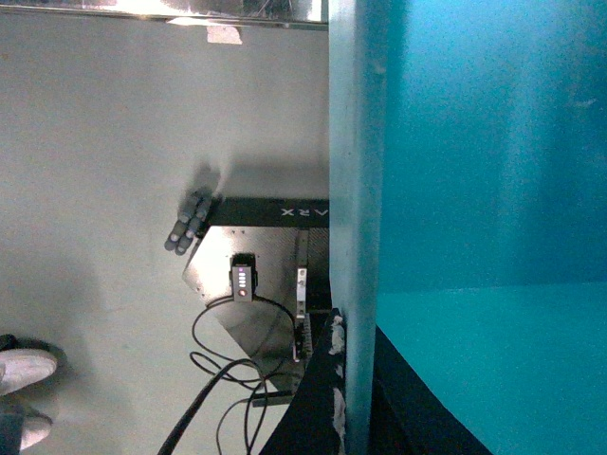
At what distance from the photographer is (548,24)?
17.1cm

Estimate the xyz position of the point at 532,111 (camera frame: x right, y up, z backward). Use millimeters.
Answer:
(109, 61, -185)

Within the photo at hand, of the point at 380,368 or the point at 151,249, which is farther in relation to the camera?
the point at 151,249

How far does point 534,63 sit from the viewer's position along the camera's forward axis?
178 mm

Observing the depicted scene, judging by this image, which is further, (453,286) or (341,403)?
(453,286)

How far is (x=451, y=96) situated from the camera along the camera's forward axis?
0.17 m

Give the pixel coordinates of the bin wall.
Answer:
[352, 191]

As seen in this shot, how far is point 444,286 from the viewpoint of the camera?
0.671ft

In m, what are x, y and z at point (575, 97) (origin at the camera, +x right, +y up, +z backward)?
(0.129, 0.068, -0.184)

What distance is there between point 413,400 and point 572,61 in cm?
19.0

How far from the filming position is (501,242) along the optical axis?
0.656 feet

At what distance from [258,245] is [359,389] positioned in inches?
29.48

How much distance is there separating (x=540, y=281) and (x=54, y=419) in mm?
1535

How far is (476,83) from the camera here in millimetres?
176

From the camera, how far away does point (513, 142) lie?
18.7 cm

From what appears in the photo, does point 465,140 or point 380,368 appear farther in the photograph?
point 465,140

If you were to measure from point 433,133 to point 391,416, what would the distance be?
0.473 ft

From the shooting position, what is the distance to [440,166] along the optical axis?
0.18 m
